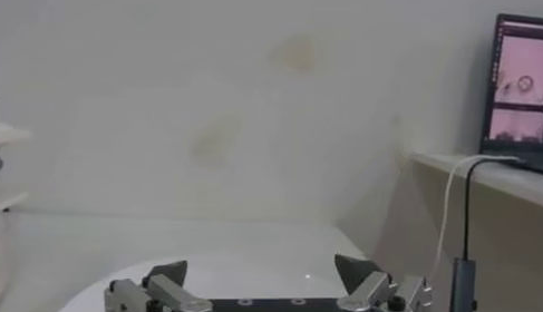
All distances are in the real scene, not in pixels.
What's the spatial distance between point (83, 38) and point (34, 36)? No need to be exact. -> 8 cm
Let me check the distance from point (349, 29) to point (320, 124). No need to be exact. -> 17 cm
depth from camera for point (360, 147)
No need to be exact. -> 72 cm
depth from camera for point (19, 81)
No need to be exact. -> 61 cm
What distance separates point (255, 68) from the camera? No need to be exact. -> 67 cm
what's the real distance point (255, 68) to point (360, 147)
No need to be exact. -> 25 cm
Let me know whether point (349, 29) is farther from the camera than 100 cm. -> no
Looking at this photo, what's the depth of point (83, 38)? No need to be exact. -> 61 cm
